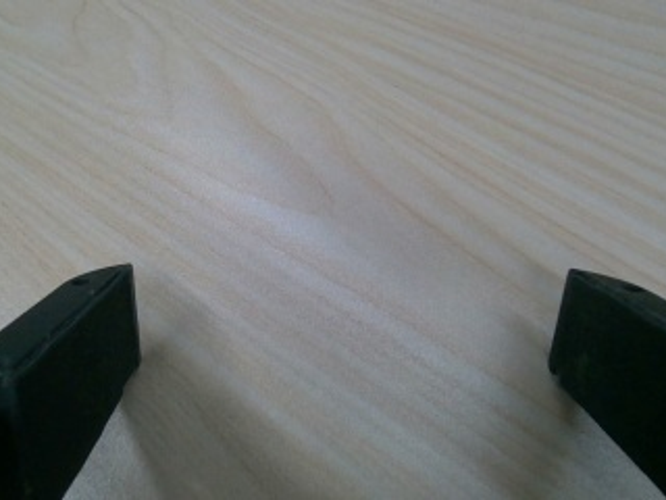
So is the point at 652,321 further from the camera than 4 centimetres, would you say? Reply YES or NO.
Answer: YES
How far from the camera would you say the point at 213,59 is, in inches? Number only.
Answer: 5.6
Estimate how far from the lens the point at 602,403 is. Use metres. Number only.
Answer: 0.078
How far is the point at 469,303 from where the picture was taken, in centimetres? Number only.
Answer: 10.7
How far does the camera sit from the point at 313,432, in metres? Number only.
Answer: 0.092
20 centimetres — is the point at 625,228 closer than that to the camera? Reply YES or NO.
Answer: YES
